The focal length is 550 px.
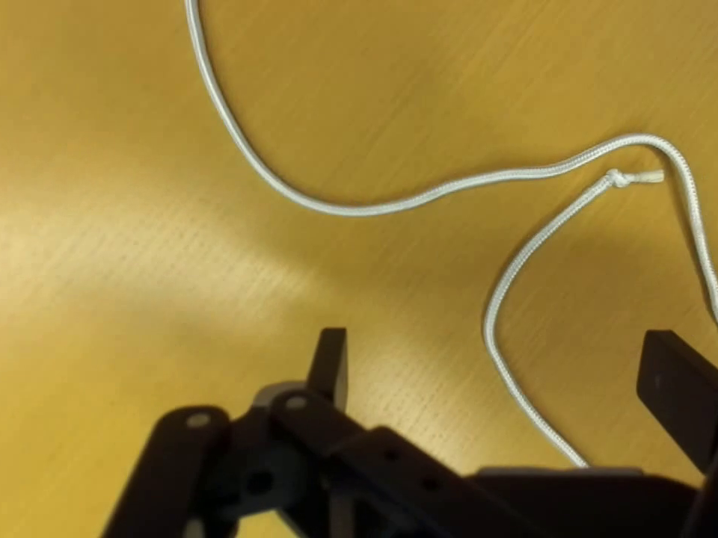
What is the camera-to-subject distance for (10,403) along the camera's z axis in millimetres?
284

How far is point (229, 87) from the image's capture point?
0.957 ft

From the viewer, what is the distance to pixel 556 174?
0.30m

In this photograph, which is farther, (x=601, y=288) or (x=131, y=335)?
(x=601, y=288)

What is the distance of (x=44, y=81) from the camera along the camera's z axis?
283mm

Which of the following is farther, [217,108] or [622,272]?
[622,272]

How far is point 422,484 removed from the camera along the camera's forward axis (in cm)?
8.4

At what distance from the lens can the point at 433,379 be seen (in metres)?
0.30

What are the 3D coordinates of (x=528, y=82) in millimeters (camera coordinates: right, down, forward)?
(95, -105, 304)

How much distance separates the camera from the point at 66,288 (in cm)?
28.6

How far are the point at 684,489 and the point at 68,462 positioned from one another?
0.29m

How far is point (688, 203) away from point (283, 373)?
0.824ft

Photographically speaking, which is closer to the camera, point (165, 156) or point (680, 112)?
point (165, 156)

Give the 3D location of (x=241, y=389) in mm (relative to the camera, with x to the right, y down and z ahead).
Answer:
(-62, 64, 293)

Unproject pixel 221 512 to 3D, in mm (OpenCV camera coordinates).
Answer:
(-28, 49, 113)

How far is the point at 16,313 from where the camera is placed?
0.932 ft

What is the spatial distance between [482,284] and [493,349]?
0.04 meters

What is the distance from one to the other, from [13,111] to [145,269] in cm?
9.9

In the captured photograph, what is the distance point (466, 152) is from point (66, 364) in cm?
23.6

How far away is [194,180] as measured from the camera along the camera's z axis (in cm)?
29.1

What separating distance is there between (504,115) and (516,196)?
46 mm
